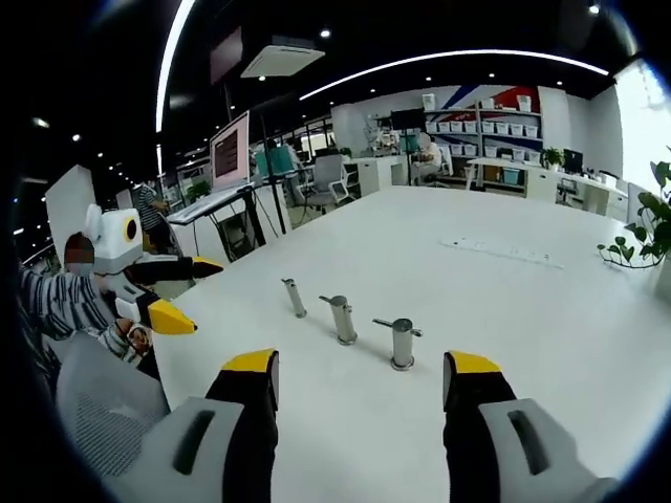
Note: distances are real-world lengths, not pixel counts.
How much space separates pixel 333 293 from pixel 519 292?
312 mm

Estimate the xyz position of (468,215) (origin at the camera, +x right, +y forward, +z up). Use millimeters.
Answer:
(366, 610, 126)

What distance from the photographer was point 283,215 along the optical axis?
220.6 cm

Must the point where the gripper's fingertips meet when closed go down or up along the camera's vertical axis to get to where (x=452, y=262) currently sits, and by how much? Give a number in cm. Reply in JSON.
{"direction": "up", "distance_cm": 5.0}

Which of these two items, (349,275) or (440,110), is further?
(440,110)

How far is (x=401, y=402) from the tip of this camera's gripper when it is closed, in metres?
0.11

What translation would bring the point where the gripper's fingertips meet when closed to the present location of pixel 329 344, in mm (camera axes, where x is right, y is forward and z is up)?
(-29, 143, -51)

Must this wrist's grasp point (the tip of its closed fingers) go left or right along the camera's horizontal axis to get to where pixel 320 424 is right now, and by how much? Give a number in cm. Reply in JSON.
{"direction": "left", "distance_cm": 3.3}

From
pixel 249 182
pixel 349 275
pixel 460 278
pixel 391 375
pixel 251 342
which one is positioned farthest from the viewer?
pixel 249 182

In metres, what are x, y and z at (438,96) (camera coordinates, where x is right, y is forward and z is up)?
(2.206, 4.124, 3.949)

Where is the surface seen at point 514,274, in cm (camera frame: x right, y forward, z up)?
(29.9, 32.3, -3.2)

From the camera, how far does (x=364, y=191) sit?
3531mm

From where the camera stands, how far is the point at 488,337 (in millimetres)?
226

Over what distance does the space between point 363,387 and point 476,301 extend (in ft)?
0.68

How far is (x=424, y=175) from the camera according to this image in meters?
3.86

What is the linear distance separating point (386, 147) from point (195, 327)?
4729 mm

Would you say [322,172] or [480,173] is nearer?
[322,172]

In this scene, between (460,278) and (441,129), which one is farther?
(441,129)

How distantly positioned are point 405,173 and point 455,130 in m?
1.90

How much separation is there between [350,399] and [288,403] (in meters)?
0.07

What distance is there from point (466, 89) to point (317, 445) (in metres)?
6.07

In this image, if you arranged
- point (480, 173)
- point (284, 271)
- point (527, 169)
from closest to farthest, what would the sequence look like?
point (284, 271)
point (527, 169)
point (480, 173)

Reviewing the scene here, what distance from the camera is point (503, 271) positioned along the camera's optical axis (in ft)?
1.10

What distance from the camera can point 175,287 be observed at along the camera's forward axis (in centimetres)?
199.3

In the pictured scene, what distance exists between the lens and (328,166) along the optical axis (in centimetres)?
276.5

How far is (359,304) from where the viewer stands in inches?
13.10

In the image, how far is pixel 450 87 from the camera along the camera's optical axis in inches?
150.38
